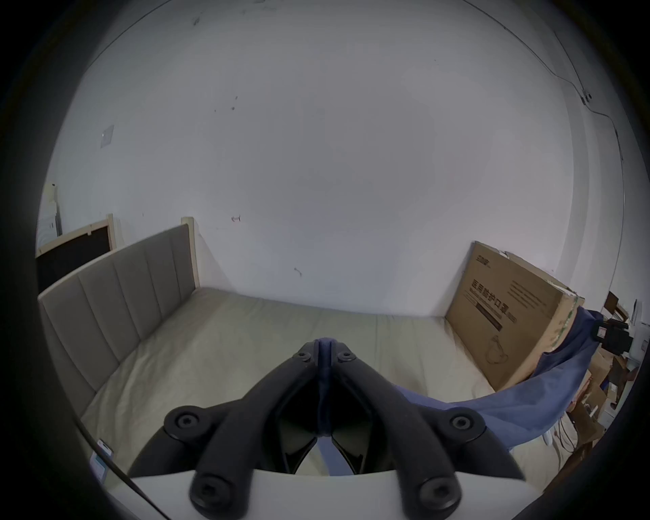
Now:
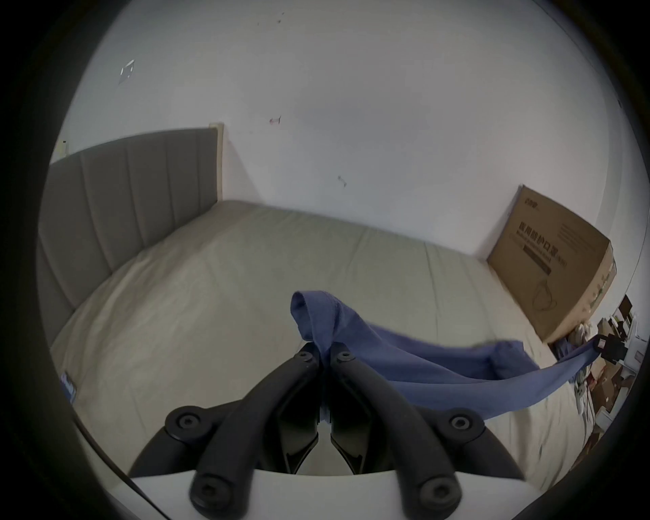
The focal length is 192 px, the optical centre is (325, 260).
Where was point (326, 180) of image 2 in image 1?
[285, 271]
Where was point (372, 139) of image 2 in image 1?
[321, 233]
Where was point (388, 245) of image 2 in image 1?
[340, 328]
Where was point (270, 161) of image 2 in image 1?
[236, 255]
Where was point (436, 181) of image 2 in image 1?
[384, 261]
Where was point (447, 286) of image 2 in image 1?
[389, 363]
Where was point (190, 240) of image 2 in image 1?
[177, 336]
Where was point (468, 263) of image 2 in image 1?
[419, 328]
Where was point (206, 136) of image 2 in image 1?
[179, 232]
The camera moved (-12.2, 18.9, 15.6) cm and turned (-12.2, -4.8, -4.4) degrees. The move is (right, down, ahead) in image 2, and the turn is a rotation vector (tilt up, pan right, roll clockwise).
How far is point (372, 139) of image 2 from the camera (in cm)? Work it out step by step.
Same point in image 1: (321, 233)
Lens distortion: too large to triangulate
Depth ≈ 66.4 cm
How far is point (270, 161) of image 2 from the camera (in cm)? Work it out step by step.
Same point in image 1: (236, 255)
Lens distortion: too large to triangulate
Depth ≈ 76.3 cm
